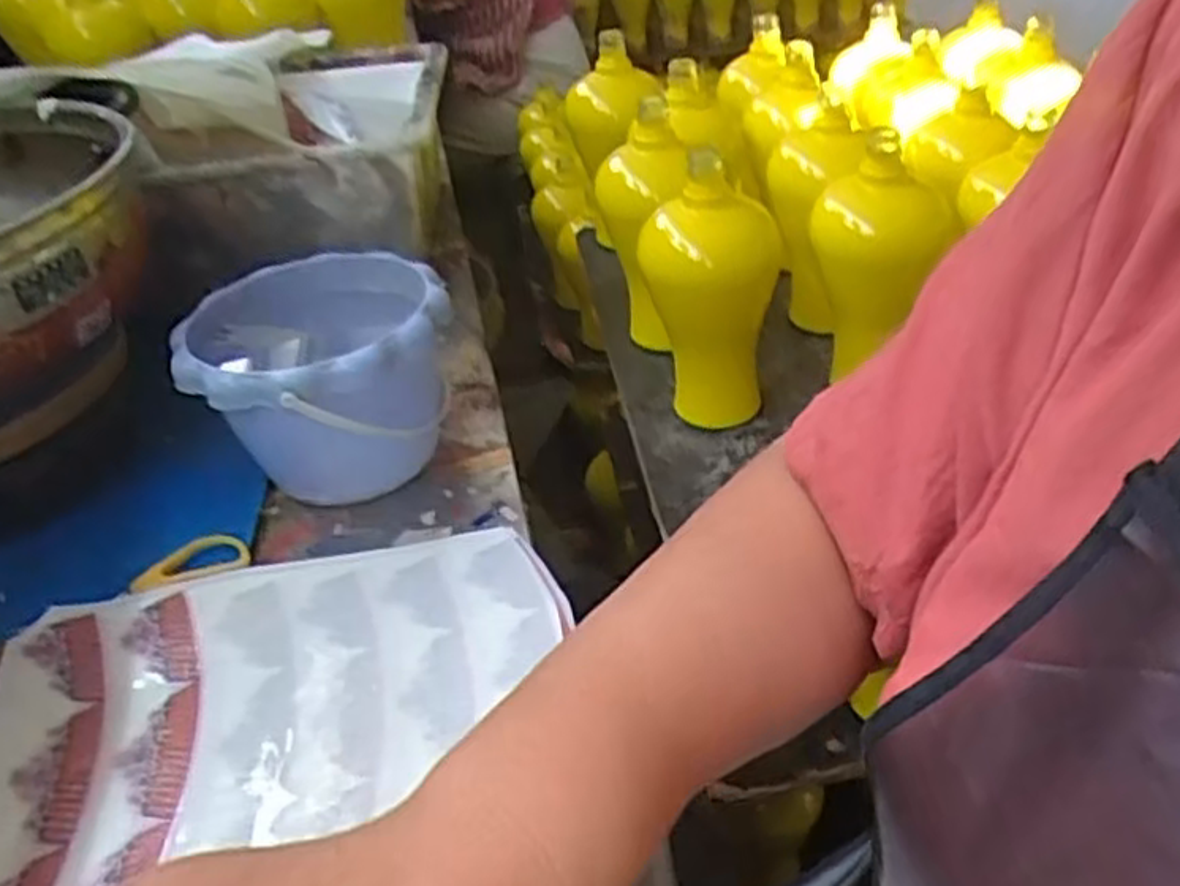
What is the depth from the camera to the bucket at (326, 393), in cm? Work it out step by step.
Edge pixels: (170, 374), (444, 376)
Physical span across the line of sight ~ 17.3 cm
Span in the image = sqrt((444 - 170)**2 + (376 - 374)**2) = 274 px
Focal length ~ 1020 px
Distance = focal length * physical span / span in the image = 1020 * 17.3 / 274 = 64.4 cm
